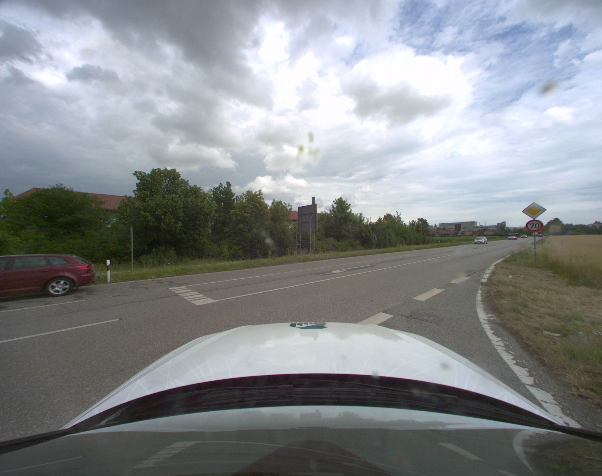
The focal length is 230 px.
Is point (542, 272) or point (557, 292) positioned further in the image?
point (542, 272)

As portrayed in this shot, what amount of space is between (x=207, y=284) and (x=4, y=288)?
5.56 metres

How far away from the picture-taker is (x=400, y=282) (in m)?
7.68

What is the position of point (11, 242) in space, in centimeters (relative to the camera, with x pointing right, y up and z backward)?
(-1876, -38, -1436)

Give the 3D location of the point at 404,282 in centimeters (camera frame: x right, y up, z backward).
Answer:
(336, -154, -760)

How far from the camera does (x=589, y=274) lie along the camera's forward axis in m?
7.56

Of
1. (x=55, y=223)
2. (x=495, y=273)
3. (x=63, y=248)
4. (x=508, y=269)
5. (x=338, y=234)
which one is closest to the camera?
(x=495, y=273)

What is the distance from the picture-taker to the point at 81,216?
20.0 metres

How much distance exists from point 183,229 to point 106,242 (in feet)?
20.3

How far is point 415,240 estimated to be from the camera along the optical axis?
160 feet

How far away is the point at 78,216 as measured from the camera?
1938 cm

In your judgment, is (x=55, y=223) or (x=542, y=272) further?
(x=55, y=223)

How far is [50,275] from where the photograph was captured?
7289 millimetres

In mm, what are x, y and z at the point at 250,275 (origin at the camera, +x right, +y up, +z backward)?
(-2636, -1877, -10950)

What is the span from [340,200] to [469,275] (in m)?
28.0

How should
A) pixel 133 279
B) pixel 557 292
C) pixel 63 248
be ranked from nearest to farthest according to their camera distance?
1. pixel 557 292
2. pixel 133 279
3. pixel 63 248

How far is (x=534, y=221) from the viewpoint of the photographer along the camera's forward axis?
35.4 feet

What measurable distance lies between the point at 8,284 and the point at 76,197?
18.4 meters

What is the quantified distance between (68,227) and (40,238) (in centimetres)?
432

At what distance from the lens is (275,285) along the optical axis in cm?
812

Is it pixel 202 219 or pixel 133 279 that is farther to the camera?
pixel 202 219

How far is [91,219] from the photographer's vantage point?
71.2 ft

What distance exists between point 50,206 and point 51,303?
20.9m
